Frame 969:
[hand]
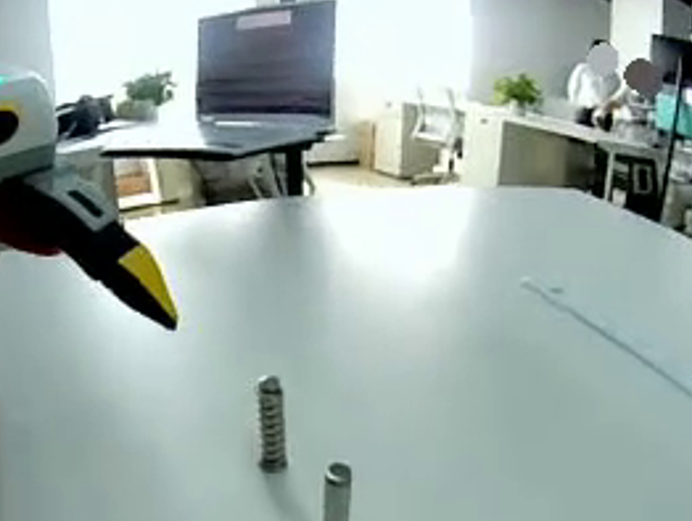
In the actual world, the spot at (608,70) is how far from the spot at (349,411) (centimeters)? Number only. 489.4
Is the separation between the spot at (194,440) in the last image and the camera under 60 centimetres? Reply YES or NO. YES.
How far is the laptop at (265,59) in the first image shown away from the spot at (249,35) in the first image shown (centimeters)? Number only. 6.5
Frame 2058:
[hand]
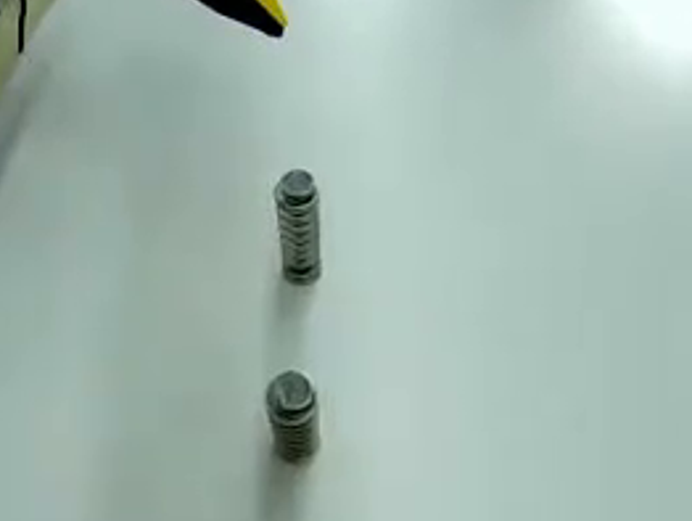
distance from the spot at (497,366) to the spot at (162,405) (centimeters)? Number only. 13.7
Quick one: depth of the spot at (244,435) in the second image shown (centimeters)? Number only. 20.1
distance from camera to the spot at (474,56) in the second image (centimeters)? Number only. 34.2
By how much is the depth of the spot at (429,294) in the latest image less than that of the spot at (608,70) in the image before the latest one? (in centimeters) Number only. 405.1
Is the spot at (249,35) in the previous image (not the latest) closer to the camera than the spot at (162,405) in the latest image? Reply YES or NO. NO.
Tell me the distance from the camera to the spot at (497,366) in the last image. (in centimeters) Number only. 22.4
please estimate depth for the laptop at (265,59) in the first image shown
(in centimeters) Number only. 102.8
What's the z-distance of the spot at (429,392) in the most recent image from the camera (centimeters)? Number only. 21.5
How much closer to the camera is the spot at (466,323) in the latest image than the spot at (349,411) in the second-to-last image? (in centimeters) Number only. 13.0
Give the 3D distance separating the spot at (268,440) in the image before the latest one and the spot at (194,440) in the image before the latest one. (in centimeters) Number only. 6.0
